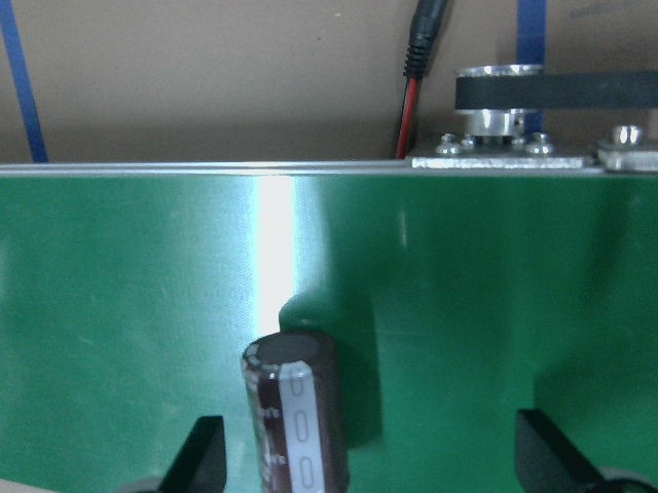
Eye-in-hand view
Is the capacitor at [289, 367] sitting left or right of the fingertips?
left
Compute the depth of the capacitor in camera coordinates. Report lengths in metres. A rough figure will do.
approximately 0.14 m
